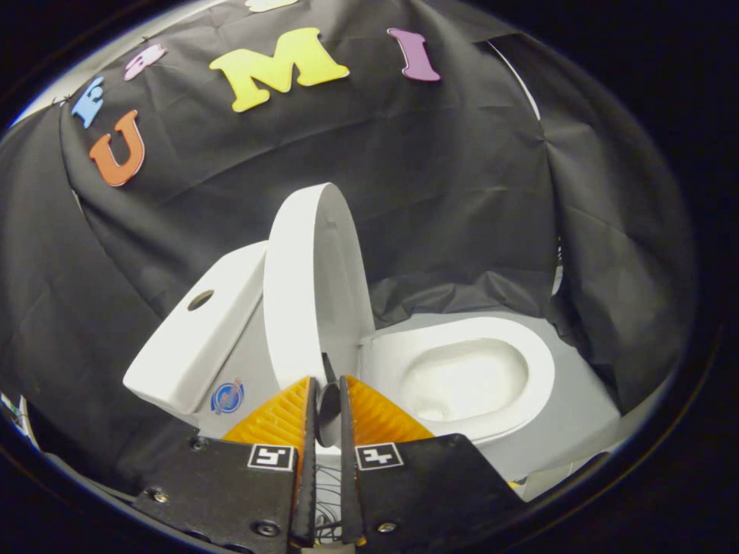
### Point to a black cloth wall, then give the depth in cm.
(446,192), 85.7 centimetres

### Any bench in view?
No

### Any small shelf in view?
No

